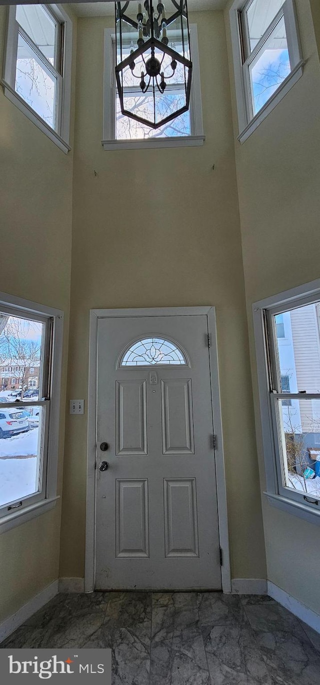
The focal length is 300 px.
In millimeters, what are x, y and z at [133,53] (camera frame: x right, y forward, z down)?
(-112, 1271, -1235)

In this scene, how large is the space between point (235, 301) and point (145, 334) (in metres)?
0.76

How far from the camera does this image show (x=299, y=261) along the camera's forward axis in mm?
1939

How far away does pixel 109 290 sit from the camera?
2.42 metres

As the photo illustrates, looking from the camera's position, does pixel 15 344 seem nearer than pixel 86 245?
Yes

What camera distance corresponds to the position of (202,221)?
2.48 meters

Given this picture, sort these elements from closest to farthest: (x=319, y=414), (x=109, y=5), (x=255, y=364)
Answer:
(x=319, y=414)
(x=255, y=364)
(x=109, y=5)

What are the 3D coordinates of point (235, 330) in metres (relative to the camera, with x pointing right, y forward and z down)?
(0.59, 2.33, -0.10)

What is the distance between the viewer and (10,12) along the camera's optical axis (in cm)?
213

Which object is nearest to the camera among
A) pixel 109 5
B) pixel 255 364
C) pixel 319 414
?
pixel 319 414

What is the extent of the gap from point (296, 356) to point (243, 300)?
0.61m

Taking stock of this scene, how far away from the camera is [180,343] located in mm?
2309

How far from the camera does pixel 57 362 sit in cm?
226

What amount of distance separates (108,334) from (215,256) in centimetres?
107

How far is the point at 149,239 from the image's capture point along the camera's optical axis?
2477 mm

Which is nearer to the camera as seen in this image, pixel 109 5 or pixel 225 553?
pixel 225 553

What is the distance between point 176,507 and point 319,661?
1.04 metres

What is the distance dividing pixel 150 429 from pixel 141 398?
238 mm

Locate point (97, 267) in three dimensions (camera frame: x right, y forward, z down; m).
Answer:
(-0.51, 2.46, -0.62)

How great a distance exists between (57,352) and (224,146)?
7.33 ft

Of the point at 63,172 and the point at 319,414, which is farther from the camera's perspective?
the point at 63,172

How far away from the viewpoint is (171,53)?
49.8 inches

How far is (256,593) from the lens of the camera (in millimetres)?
2033
